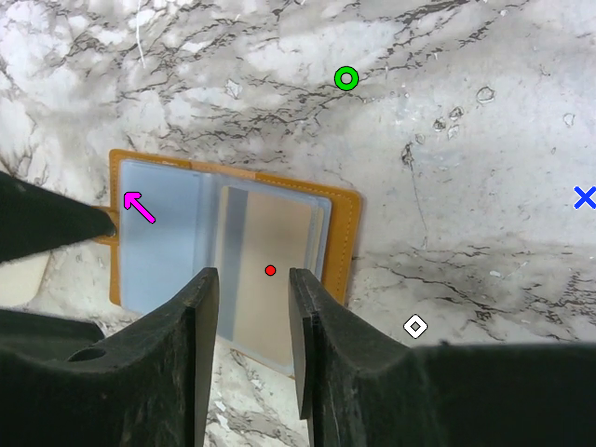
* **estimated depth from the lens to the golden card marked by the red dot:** 203 millimetres
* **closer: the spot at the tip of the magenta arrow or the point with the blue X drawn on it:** The point with the blue X drawn on it
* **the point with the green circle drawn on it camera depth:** 181 millimetres
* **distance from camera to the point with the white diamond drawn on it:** 181 millimetres
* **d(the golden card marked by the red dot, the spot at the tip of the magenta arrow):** 99 millimetres
